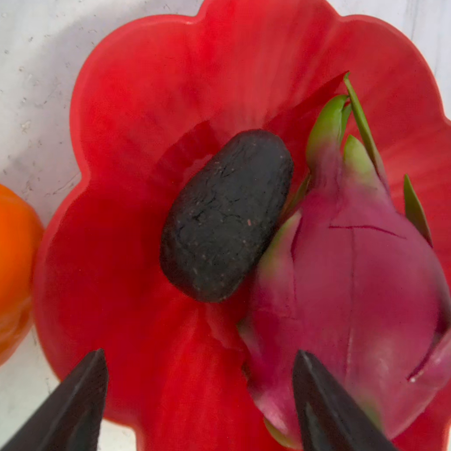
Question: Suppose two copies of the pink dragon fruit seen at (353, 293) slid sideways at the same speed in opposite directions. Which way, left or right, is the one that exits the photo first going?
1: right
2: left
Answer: 1

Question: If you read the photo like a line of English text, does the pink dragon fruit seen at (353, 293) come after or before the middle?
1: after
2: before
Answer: 1

